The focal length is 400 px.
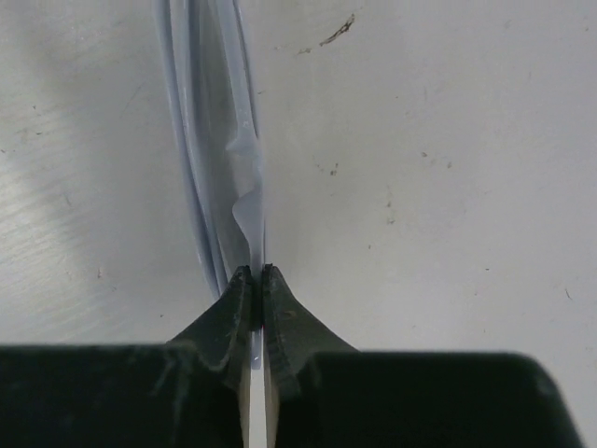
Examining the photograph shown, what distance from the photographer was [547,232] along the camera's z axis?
9.63 inches

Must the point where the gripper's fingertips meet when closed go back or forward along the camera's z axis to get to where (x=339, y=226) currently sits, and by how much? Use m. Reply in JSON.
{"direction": "forward", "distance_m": 0.041}

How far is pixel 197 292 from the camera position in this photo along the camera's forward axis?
0.173 meters

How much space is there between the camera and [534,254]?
24.6cm

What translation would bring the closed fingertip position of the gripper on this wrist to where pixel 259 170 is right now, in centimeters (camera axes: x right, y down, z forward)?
(-0.1, -4.1, 1.6)

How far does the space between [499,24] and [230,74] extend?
124mm

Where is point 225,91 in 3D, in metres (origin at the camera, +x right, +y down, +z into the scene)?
(-0.028, -0.050, 0.150)

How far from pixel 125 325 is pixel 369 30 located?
158 millimetres

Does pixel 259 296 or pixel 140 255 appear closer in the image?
pixel 259 296

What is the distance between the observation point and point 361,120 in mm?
176

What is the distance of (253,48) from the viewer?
14.9 cm

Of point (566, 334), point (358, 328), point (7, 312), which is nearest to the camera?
point (7, 312)

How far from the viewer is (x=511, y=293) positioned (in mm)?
251

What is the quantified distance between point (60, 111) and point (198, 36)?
0.055 metres

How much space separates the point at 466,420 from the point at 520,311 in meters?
0.264

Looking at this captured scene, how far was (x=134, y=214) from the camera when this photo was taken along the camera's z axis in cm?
15.2

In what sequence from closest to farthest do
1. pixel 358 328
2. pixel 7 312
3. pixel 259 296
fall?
pixel 259 296
pixel 7 312
pixel 358 328

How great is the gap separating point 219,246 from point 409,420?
14.6 centimetres

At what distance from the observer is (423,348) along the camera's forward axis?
0.239m

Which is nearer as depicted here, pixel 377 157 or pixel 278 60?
pixel 278 60

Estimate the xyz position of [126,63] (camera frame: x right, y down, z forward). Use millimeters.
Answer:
(-60, -56, 134)

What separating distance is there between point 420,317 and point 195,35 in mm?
181

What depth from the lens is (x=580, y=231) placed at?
0.255 meters

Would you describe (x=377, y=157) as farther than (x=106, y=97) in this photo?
Yes

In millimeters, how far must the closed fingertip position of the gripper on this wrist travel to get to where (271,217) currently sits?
35

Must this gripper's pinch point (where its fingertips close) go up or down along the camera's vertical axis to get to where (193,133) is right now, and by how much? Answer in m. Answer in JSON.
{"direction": "up", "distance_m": 0.053}

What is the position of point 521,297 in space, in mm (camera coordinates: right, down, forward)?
(135, 45, 256)
